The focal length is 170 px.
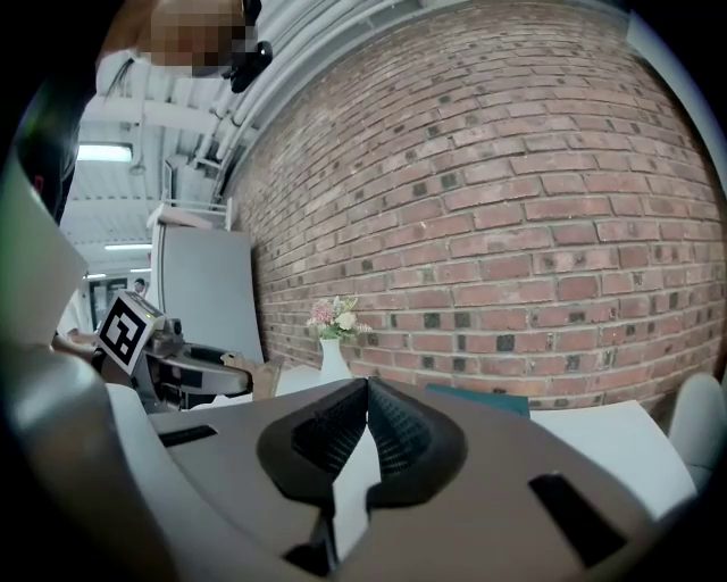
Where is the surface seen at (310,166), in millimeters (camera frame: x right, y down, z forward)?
(-260, -593, 688)

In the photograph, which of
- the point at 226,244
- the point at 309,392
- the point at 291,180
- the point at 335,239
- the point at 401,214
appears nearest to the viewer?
the point at 309,392

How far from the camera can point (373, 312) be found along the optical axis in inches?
21.74

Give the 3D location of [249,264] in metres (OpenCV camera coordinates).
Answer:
(-0.737, -0.171, 0.959)

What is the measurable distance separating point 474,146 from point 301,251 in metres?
0.750

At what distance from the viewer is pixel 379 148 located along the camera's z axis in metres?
0.484

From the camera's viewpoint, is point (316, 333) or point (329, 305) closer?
point (329, 305)

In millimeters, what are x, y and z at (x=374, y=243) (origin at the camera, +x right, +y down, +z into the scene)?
(28, -150, 530)

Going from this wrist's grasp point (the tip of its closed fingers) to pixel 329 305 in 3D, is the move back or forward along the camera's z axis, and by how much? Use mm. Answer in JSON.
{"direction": "forward", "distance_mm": 358}

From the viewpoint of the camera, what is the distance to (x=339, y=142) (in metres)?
0.582

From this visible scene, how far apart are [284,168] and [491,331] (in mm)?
1227

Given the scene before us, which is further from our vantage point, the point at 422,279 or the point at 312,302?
the point at 312,302

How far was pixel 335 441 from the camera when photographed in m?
0.071

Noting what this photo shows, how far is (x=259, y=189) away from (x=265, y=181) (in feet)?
0.327

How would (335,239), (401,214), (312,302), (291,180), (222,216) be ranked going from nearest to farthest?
1. (401,214)
2. (335,239)
3. (312,302)
4. (291,180)
5. (222,216)

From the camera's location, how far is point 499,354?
34.9 centimetres

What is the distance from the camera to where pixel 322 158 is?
0.644 metres

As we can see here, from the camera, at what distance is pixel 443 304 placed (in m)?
0.425

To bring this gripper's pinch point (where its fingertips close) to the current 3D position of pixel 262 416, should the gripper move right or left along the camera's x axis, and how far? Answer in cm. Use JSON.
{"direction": "left", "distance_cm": 3.4}

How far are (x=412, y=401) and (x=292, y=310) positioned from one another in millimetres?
854

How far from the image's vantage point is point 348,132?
55.4 centimetres

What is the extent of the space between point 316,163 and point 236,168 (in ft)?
5.644

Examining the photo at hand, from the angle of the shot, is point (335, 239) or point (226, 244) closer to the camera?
point (335, 239)

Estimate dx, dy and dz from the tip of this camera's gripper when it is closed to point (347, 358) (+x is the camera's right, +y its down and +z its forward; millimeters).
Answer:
(-65, 209, 530)

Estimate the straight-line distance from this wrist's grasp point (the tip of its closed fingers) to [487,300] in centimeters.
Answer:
39.8

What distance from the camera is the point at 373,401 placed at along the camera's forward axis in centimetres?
9.6

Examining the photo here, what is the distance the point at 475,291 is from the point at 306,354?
0.765 m
